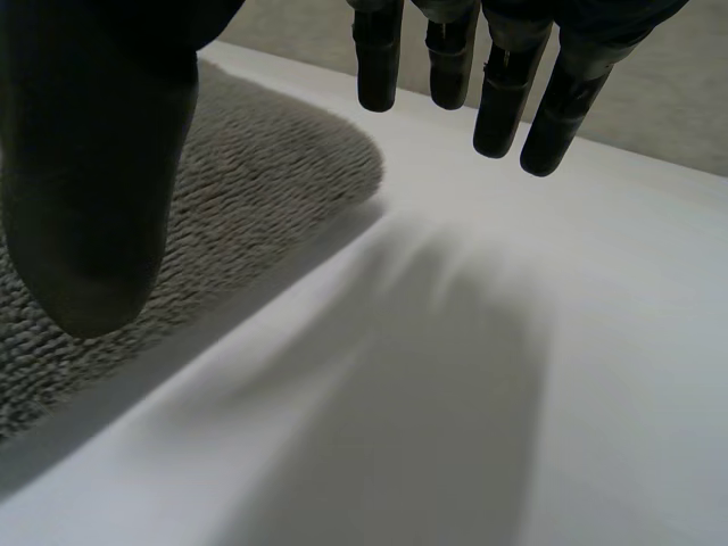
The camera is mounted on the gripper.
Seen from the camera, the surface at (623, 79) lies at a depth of 530mm.
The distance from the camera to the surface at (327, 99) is 548mm.
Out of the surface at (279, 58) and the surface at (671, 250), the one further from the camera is the surface at (279, 58).
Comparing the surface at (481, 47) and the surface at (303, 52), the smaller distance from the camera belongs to the surface at (481, 47).
